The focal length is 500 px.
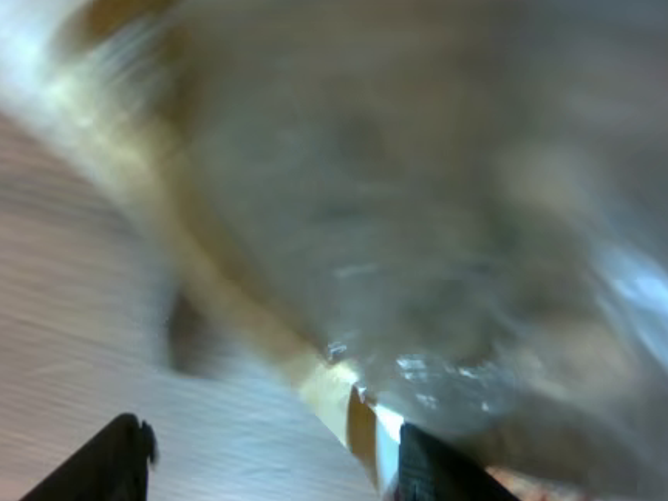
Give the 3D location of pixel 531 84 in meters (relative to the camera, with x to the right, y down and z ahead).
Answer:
(0.029, -0.024, 0.076)

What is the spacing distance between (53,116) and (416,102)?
5.9 cm

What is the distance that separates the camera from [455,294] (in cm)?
9.5

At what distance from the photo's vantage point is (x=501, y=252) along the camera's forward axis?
0.300ft

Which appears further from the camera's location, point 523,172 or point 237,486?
point 237,486

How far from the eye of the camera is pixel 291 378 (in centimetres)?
10.2

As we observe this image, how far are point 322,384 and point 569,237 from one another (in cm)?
5.3

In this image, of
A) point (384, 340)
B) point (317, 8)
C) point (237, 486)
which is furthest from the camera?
point (237, 486)

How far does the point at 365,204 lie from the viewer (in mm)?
87

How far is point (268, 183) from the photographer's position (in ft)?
0.280

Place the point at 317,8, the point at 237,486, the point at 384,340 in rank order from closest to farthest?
the point at 317,8, the point at 384,340, the point at 237,486

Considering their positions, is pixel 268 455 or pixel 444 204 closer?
pixel 444 204

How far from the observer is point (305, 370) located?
10.1 cm

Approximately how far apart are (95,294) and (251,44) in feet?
0.189

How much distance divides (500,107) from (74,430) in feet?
0.377

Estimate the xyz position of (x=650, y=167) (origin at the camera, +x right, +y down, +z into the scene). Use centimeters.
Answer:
(4.9, -1.3, 8.3)

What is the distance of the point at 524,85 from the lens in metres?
0.077

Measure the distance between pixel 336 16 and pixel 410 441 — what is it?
0.222 feet

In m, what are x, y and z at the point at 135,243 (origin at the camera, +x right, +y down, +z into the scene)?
(-0.037, -0.001, 0.090)

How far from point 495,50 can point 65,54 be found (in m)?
0.065

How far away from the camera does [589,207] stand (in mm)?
88

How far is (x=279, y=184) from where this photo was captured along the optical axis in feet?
0.280

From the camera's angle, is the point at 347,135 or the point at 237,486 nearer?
the point at 347,135
